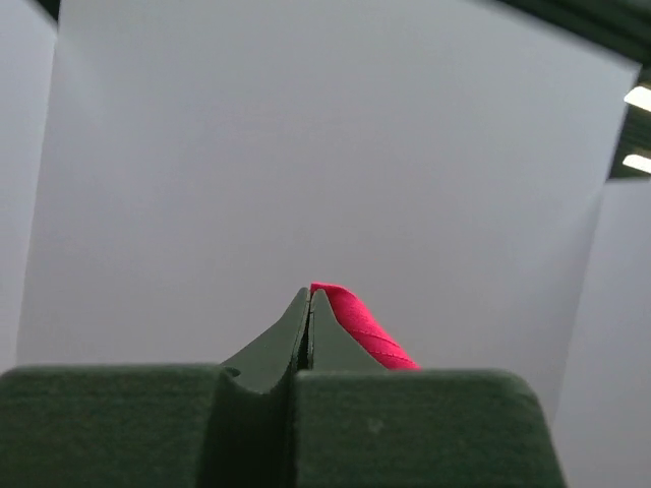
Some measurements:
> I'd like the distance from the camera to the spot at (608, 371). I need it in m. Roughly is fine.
Approx. 0.93 metres
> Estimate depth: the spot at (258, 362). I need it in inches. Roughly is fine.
Approx. 3 inches
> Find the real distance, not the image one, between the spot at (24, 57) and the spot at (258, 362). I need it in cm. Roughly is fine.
Approx. 73 centimetres
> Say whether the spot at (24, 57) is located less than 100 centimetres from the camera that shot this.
Yes
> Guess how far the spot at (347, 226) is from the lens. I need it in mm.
Approx. 811 millimetres
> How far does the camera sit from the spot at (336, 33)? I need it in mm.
Approx. 756 millimetres
